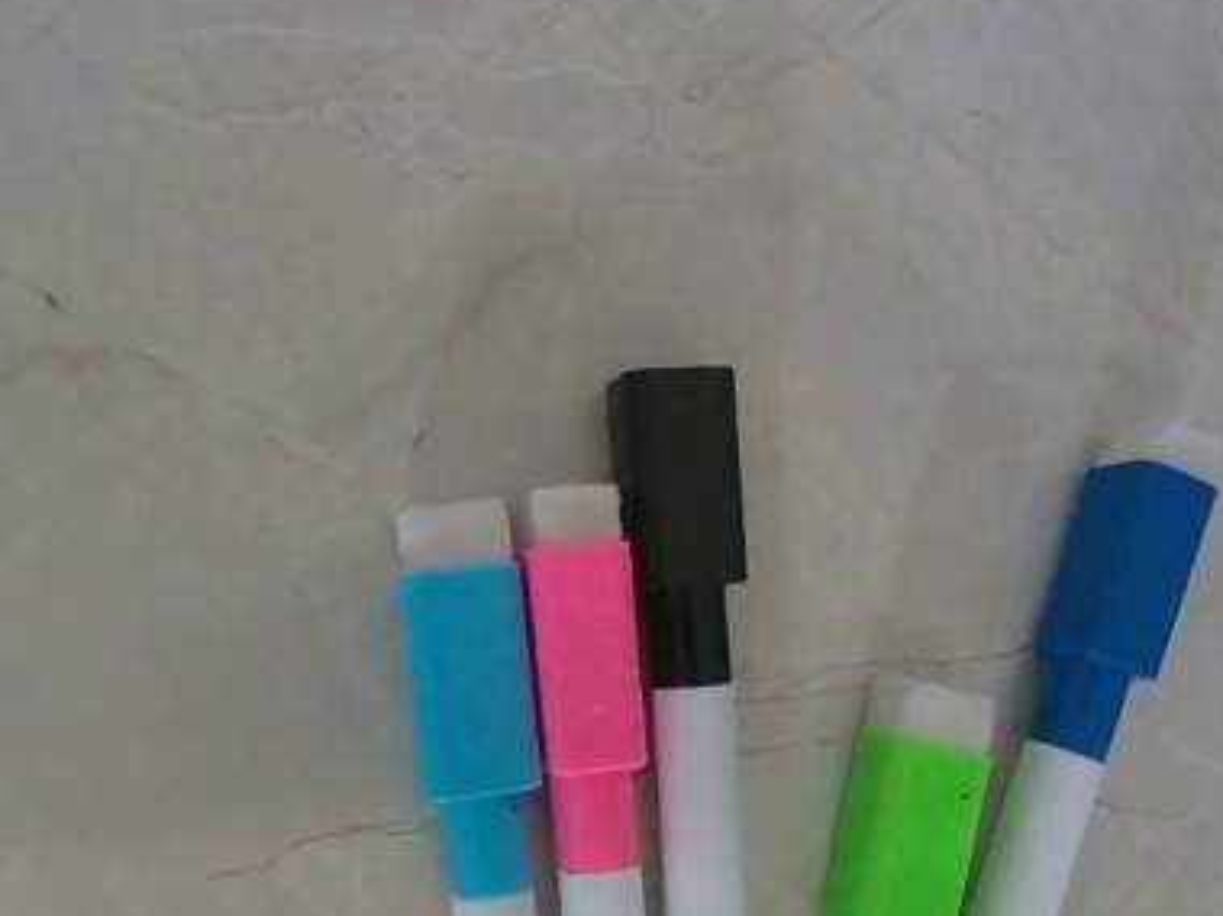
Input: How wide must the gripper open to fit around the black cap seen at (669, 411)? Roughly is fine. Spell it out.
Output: thirteen millimetres
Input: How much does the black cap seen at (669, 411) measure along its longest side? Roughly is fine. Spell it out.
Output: thirty-four millimetres
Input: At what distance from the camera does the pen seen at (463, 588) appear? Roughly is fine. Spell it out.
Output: one hundred thirty-two millimetres
